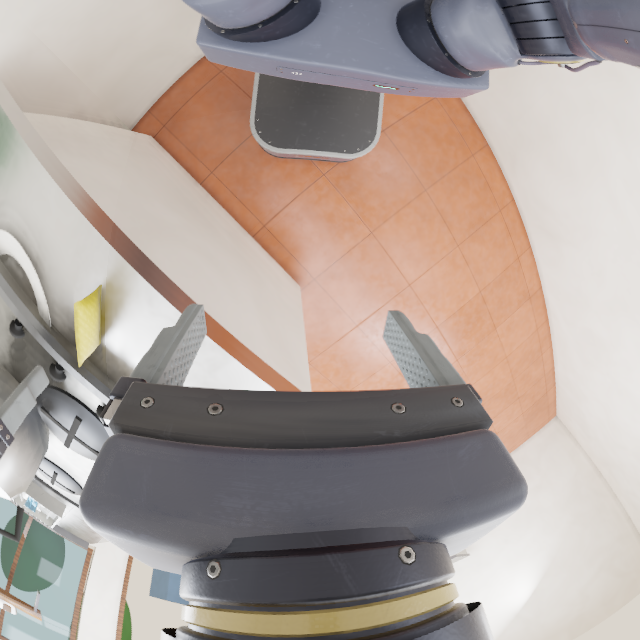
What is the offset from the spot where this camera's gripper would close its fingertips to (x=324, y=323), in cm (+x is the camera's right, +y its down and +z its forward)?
(3.8, 1.8, 130.2)

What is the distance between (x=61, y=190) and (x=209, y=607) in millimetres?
467

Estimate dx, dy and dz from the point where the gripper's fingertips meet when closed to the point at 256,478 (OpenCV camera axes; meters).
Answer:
(0.001, 0.032, -0.114)

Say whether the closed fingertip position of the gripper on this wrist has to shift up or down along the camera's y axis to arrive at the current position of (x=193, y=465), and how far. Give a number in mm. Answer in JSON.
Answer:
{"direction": "down", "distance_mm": 31}

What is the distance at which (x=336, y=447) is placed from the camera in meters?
0.062

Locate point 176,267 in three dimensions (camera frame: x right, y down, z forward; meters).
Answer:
(-0.310, -0.114, 0.529)

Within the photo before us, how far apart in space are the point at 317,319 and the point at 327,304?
10.0 centimetres

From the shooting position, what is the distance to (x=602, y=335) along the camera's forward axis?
1.025 metres

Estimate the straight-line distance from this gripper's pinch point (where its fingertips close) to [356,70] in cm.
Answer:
36.6

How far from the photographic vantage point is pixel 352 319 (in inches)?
57.92

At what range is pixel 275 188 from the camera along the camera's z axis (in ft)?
3.667

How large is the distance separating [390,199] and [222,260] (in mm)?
853

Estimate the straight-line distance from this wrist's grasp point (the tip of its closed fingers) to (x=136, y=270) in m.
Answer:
0.285

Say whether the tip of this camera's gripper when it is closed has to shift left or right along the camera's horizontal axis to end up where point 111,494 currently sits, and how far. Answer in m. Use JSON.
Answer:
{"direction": "left", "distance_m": 0.030}

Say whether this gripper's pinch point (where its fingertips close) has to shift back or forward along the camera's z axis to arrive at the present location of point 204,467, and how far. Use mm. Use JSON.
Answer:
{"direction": "back", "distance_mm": 114}

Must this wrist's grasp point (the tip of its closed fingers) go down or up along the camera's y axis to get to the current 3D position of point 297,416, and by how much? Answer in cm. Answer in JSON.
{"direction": "down", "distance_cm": 2.4}

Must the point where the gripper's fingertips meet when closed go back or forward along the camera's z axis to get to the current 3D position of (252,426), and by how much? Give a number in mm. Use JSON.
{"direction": "back", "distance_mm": 100}

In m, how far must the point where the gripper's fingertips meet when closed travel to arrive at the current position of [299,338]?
0.717

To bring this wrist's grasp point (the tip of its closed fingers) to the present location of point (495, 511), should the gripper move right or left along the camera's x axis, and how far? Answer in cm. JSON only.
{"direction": "right", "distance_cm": 5.5}

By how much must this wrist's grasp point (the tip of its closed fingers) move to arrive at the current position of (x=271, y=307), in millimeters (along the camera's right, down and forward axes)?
(-138, -40, 687)
